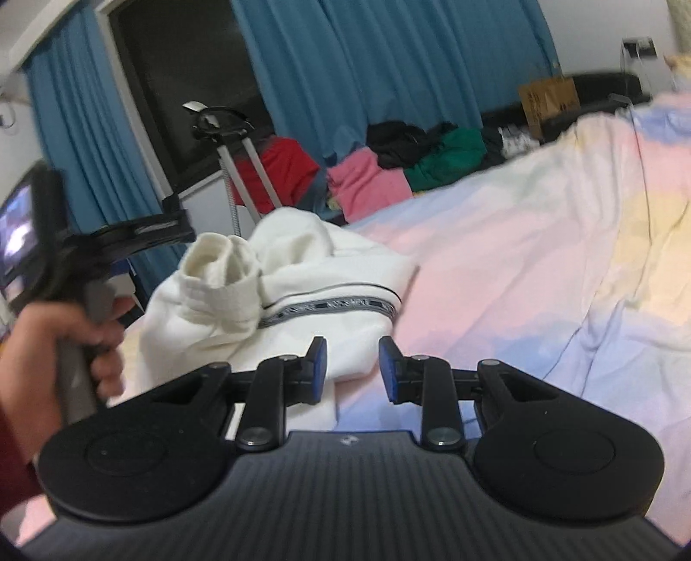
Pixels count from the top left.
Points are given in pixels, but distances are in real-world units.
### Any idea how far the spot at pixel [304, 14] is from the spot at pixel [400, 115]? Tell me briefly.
It comes to 0.72 metres.

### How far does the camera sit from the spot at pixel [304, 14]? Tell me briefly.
Somewhere near 1.17 metres.

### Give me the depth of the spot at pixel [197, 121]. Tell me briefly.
0.92 metres, roughly.

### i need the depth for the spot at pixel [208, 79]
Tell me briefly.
1.44 metres from the camera.

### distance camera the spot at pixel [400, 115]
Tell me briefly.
Maybe 1.45 metres.

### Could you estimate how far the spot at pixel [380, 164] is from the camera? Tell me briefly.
1.31 metres from the camera.

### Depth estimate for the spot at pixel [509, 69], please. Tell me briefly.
It's about 1.28 metres away.

